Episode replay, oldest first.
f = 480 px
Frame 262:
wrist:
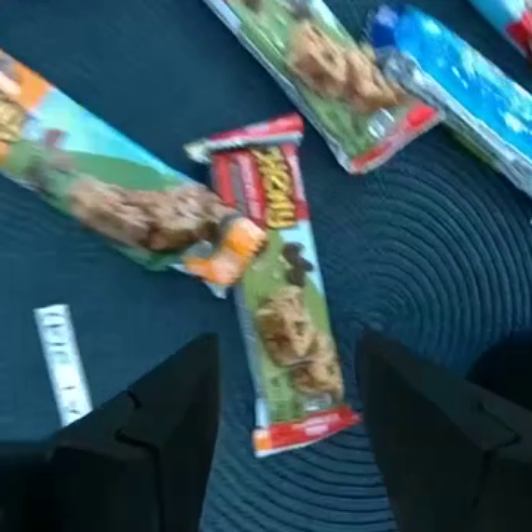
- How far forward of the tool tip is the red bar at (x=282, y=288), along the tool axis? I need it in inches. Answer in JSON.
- {"estimate_in": 2.7}
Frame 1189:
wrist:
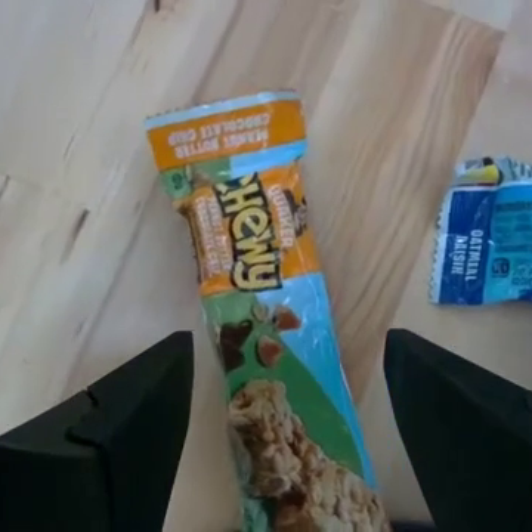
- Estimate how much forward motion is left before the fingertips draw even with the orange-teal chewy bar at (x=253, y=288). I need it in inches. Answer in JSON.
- {"estimate_in": 0.7}
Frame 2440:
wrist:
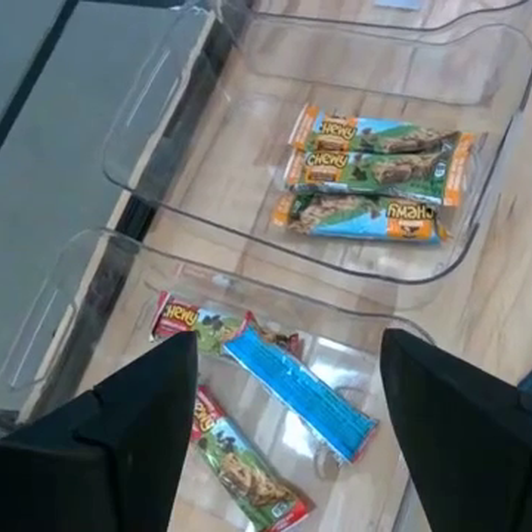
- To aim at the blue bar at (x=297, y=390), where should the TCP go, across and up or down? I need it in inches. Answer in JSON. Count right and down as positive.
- {"right_in": 0.9, "down_in": 5.1}
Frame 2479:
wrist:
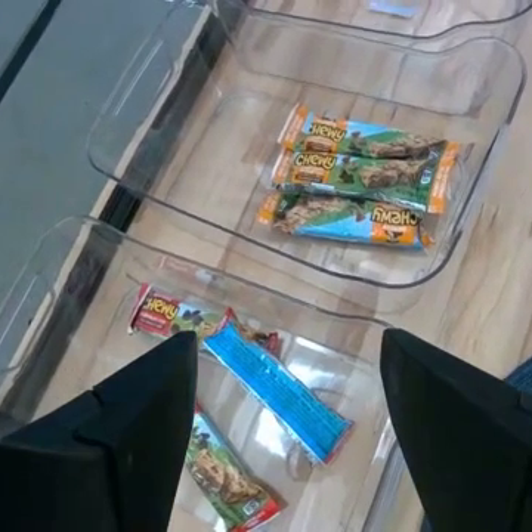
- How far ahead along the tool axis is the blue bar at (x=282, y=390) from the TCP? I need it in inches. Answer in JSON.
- {"estimate_in": 7.0}
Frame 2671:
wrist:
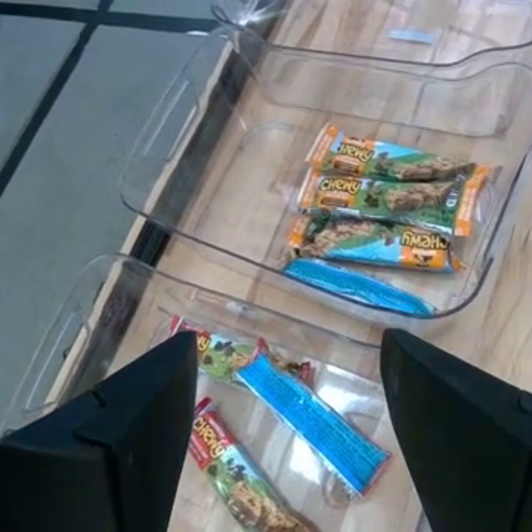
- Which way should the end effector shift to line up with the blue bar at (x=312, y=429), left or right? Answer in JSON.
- {"estimate": "right"}
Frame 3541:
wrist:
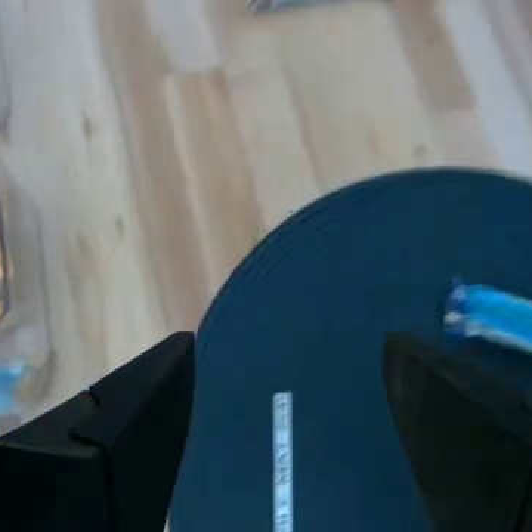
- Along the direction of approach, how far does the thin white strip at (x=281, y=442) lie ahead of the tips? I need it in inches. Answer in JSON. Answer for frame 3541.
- {"estimate_in": 5.5}
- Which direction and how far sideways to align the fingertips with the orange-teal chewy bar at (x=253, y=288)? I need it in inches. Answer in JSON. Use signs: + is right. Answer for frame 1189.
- {"right_in": -0.4}
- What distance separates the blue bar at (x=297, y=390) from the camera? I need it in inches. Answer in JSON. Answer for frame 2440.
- {"estimate_in": 12.6}
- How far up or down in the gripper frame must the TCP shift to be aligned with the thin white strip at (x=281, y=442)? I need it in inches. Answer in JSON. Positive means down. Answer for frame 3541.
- {"down_in": 5.5}
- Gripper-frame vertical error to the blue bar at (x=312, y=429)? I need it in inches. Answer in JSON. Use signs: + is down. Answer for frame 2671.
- {"down_in": 5.9}
